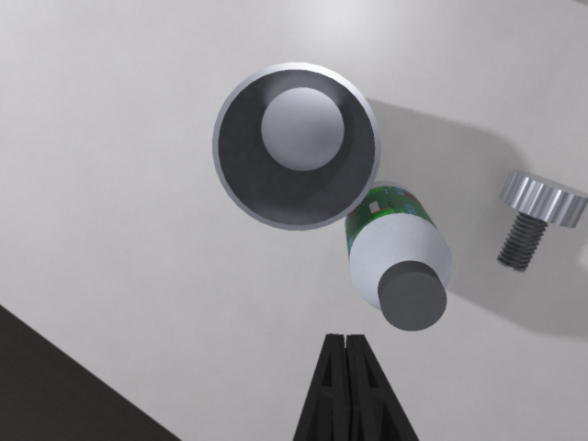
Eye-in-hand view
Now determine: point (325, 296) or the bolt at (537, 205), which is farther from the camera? Point (325, 296)
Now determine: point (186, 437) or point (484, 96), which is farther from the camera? Point (186, 437)
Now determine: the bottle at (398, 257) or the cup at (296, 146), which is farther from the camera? The cup
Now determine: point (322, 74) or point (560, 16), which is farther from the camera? Point (560, 16)
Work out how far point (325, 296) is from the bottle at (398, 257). 13 cm
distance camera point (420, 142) 32 cm
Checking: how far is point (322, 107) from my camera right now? 31 cm
